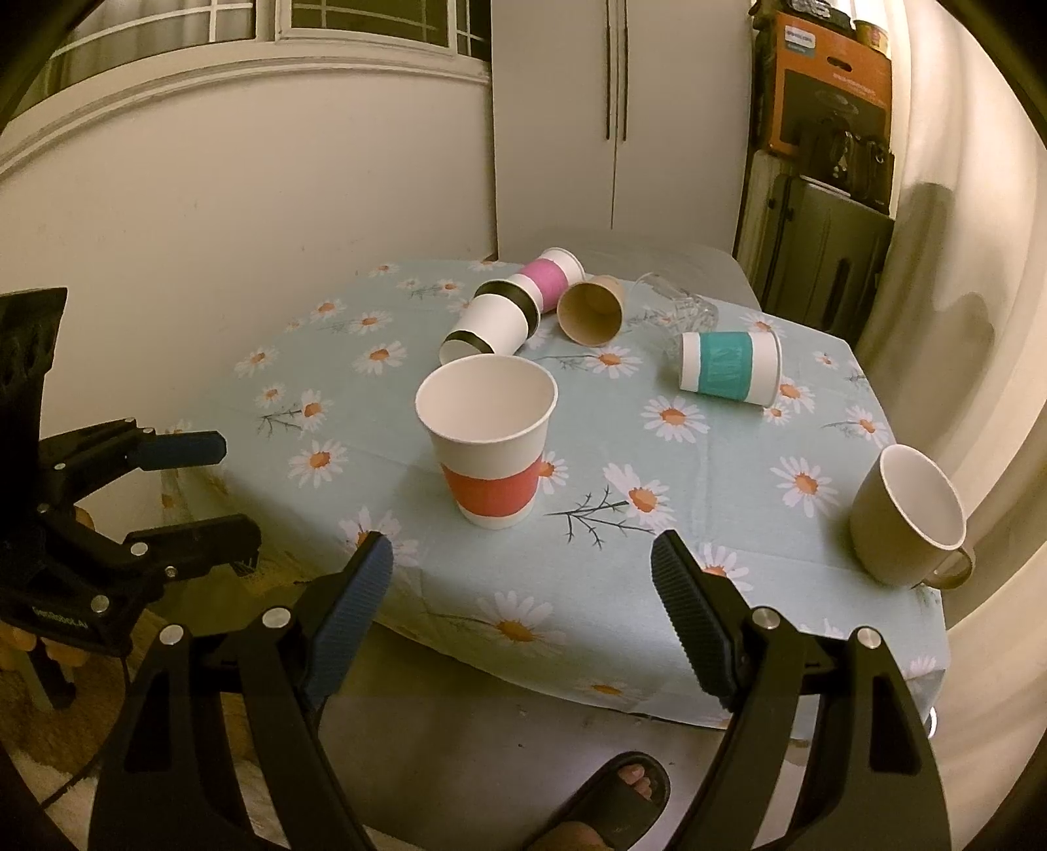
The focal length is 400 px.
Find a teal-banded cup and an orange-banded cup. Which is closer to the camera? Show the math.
Teal-banded cup: pixel (732, 364), depth ≈ 31.0 cm
Orange-banded cup: pixel (485, 409), depth ≈ 21.1 cm
Depths: 21.1 < 31.0
Closer: orange-banded cup
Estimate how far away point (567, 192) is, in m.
1.41
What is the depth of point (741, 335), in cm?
31.3
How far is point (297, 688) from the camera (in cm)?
5.7
